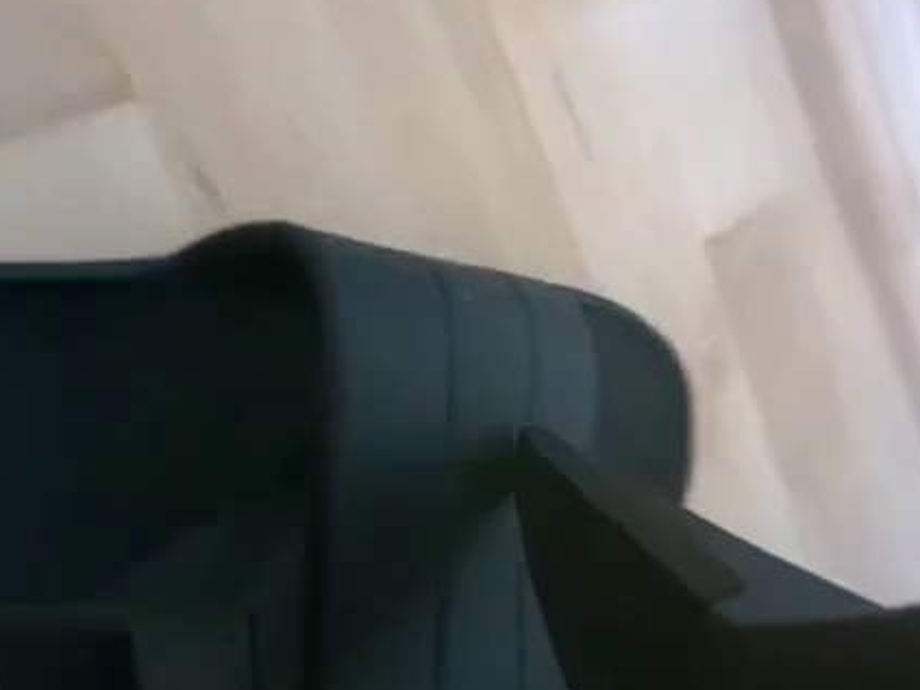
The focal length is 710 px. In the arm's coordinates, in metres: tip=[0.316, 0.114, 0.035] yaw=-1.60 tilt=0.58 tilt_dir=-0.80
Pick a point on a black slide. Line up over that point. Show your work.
Black slide: at (81, 488)
Where the gripper would land: (436, 447)
Offset right in the image: about -0.050 m
Offset up in the image: about -0.008 m
Image right, in the arm's axes = (cos(yaw), sin(yaw)) = (cos(-1.60), sin(-1.60)) = (-0.029, -1.000)
Image up, in the arm's axes = (-sin(yaw), cos(yaw)) = (1.000, -0.029)
Move = offset right * image right + offset up * image up = -0.050 * (-0.029, -1.000) + (-0.008) * (1.000, -0.029) = (-0.007, 0.050) m
Goal = tip + move = (0.316, 0.114) + (-0.007, 0.050) = (0.309, 0.164) m
Distance to move = sqrt((-0.007)^2 + 0.050^2) = 0.050 m
Lined up before the move (within 0.02 m)? 0.050 >= 0.02, so no
